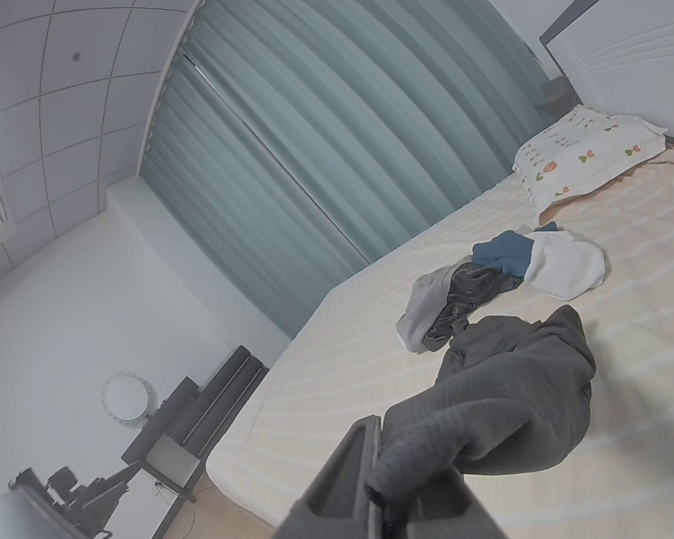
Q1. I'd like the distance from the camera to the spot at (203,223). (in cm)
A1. 271.4 centimeters

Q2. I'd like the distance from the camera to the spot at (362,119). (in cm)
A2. 153.4 centimeters

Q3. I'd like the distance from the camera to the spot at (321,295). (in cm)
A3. 253.0 centimeters

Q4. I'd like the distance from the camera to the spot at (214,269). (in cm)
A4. 299.7 centimeters

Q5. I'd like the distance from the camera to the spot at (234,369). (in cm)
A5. 267.3 centimeters

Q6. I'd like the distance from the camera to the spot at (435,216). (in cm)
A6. 166.0 centimeters

